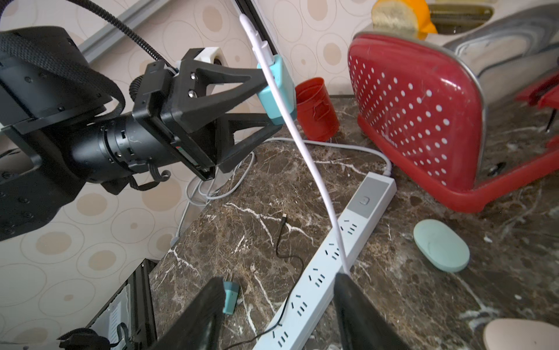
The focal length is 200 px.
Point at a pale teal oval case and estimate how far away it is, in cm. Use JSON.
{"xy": [440, 246], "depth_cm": 23.3}
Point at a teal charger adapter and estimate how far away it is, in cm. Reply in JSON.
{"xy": [286, 89], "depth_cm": 17.4}
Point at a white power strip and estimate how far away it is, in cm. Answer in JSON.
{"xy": [332, 257], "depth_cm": 28.6}
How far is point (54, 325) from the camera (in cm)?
52.1
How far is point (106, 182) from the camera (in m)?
0.21
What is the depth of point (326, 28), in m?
0.51
